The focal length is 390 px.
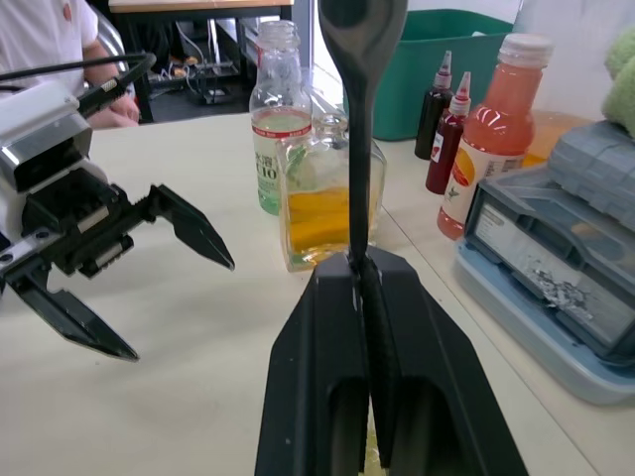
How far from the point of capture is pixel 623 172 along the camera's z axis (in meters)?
0.269

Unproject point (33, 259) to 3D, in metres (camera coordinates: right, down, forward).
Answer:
(-0.145, 0.012, 0.196)

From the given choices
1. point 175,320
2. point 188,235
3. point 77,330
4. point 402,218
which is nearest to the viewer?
point 77,330

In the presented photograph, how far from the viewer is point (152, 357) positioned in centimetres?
29.8

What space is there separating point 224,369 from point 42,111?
20.6 cm

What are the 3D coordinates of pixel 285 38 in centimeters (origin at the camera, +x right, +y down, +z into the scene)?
(-2.9, -18.3, 35.9)

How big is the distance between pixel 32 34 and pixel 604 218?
1165 mm

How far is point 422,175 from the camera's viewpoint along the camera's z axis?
529 millimetres

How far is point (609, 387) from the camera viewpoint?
0.259 metres

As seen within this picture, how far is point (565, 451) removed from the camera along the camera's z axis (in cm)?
25.7

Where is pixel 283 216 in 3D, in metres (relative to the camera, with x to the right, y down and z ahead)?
(-0.030, -0.017, 0.353)

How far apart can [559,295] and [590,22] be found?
0.260m

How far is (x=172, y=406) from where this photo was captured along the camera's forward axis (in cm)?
27.1

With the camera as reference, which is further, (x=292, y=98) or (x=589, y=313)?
(x=292, y=98)

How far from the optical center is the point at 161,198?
0.254 meters

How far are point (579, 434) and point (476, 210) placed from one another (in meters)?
0.186

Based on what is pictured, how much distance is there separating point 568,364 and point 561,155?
0.535 feet

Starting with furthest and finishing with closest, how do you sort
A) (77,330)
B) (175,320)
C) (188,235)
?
1. (175,320)
2. (188,235)
3. (77,330)

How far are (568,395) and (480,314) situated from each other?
86 millimetres

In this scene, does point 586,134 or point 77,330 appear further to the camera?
point 586,134

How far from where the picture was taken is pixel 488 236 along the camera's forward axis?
1.132 feet

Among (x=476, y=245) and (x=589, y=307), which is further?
(x=476, y=245)

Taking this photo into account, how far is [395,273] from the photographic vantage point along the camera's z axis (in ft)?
0.253
